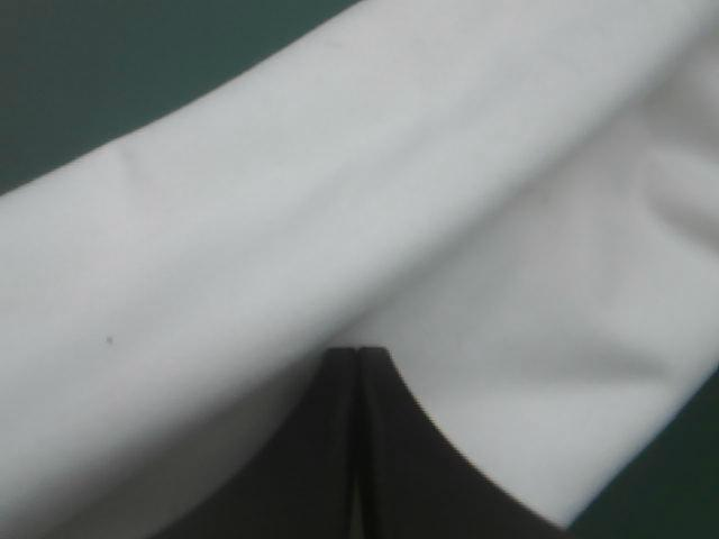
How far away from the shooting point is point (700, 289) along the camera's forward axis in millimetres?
155

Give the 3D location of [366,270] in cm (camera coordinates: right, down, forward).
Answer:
(0.3, 0.7, 12.9)

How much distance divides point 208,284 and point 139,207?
0.078 ft

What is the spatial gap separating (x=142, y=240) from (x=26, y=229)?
2.4 cm

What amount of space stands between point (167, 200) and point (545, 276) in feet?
0.316

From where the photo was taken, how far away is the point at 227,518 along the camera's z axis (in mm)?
61

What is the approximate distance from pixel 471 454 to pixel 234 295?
67 mm

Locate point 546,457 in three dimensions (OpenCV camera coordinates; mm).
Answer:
(46, 52, 135)

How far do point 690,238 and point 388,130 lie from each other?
0.304 feet

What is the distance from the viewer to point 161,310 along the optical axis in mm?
117

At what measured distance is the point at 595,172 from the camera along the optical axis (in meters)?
0.159

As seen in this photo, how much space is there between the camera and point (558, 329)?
143mm

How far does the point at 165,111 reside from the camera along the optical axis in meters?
0.137

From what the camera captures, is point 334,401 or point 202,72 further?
point 202,72

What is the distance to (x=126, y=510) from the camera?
116mm

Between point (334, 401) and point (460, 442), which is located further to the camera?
point (460, 442)

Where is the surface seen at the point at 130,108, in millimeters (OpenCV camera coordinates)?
(-54, -32, 136)

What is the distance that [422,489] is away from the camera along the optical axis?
6.8 centimetres

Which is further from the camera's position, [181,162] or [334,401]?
[181,162]

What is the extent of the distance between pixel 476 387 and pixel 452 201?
4.6 cm

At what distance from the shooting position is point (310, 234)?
12.8 centimetres
